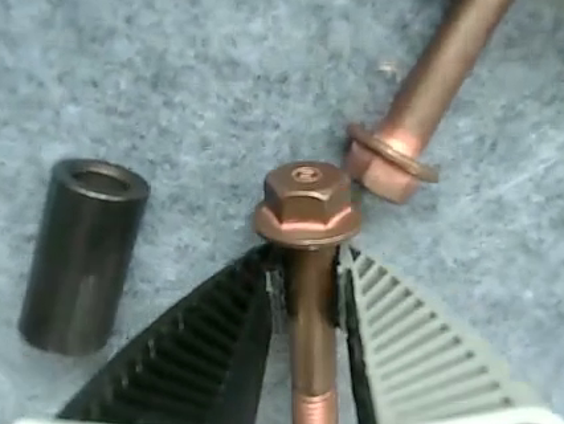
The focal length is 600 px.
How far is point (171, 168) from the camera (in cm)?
12.1
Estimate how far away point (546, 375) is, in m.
0.147
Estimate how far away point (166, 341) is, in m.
0.098
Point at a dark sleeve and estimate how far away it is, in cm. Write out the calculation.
Location: (85, 257)
Edges: (57, 353), (105, 161)
Span in pixels = √((105 − 57)² + (353 − 161)²) = 198 px
Actual span ≈ 3.7 cm
Distance = focal length × actual span / span in pixels = 600 × 3.7 / 198 = 11.2 cm
